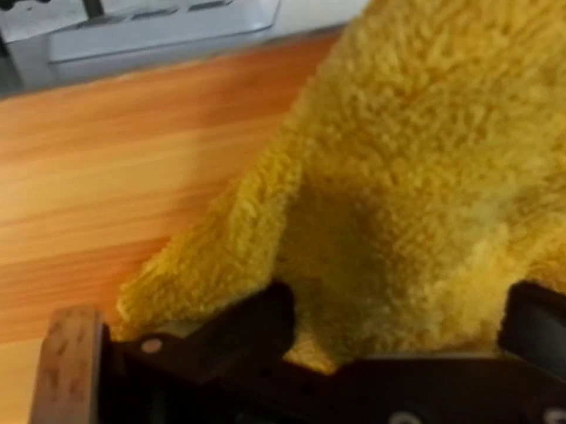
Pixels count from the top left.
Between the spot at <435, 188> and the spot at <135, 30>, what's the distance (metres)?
~0.170 metres.
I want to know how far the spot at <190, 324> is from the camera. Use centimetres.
~11.1 centimetres.
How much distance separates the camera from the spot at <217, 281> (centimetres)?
~11.2 centimetres.
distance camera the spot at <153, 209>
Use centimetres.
~12.5 centimetres.
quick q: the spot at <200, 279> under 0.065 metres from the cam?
Nope.
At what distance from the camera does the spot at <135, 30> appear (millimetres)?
~207 millimetres.
